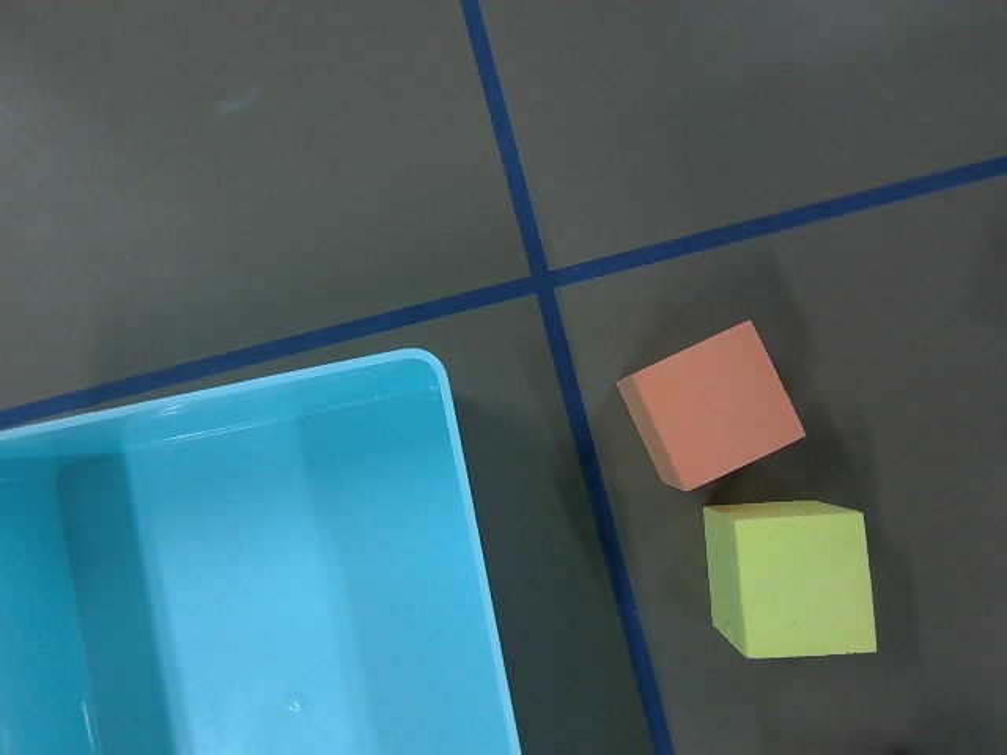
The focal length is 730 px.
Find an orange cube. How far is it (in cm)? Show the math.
Position in the image: (711, 409)
Edge pixels: (684, 351), (738, 468)
Apparent size = √((738 − 684)² + (468 − 351)²) = 129 px
Physical size ≈ 6.1 cm
Depth = focal length × physical size / apparent size = 730 × 6.1 / 129 = 34.5 cm
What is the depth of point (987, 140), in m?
0.407
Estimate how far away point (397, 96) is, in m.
0.416
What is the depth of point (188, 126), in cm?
41.7
